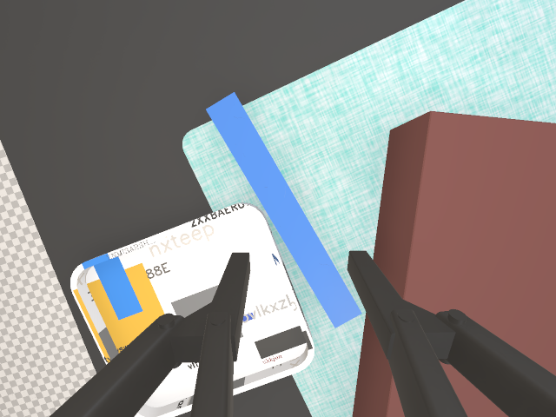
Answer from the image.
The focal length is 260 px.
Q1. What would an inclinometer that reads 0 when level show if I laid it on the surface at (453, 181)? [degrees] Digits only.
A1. 0

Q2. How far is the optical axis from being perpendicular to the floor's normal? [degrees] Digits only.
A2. 84

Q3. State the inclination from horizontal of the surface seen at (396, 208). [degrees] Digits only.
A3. 90

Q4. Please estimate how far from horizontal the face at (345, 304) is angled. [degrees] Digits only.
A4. 0

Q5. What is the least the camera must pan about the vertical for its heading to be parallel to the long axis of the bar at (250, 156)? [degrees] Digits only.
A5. 28

